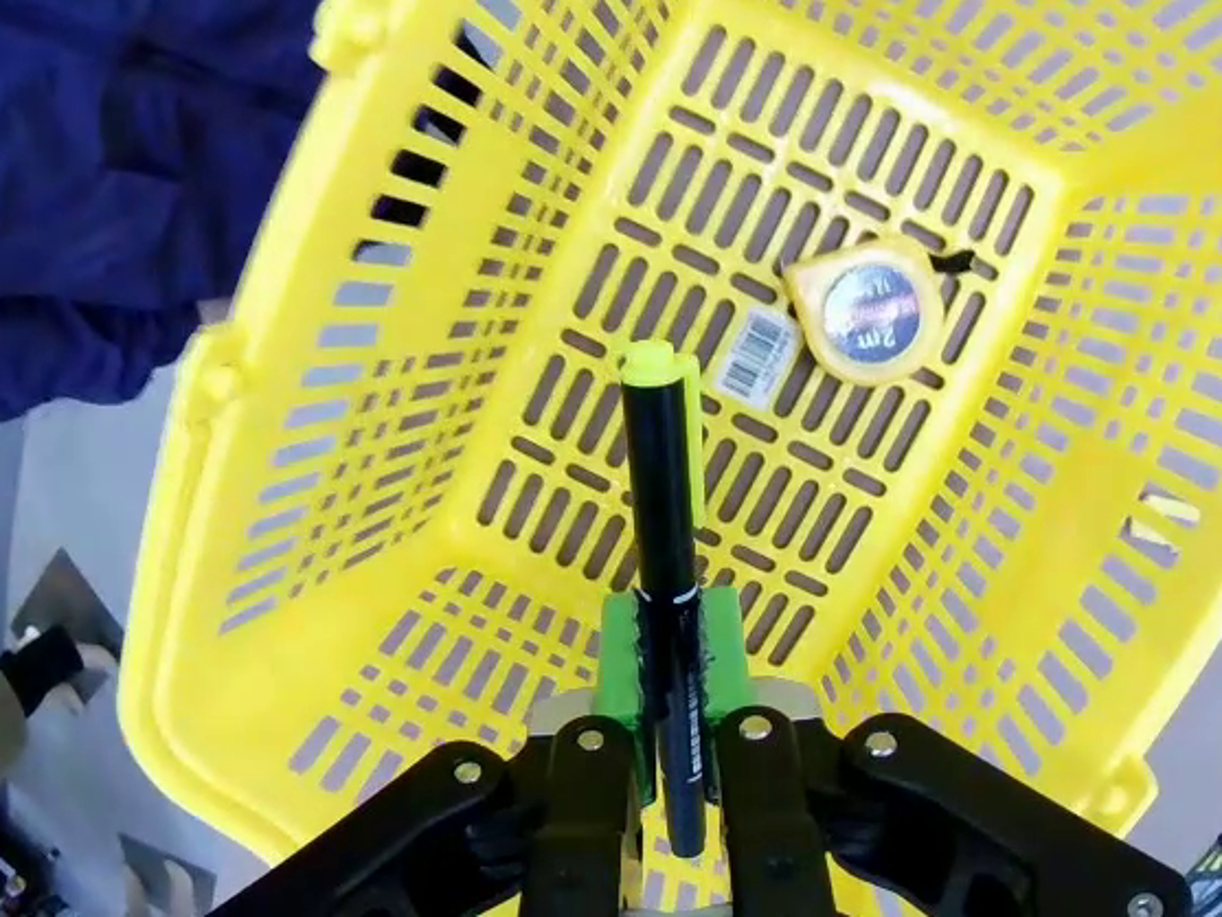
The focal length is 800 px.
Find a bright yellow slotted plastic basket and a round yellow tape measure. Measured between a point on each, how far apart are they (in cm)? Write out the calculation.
Bright yellow slotted plastic basket: at (380, 378), depth ≈ 23.3 cm
Round yellow tape measure: at (867, 297), depth ≈ 30.3 cm
Gap across the image ≈ 17.4 cm
Depth gap = 30.3 - 23.3 = 7.0 cm
Straight-line distance = sqrt(gap across the image^2 + depth gap^2) = sqrt(17.4^2 + 7.0^2) = 18.8 cm
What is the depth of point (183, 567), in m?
0.182
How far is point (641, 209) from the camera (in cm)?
32.9
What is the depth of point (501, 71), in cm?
20.5
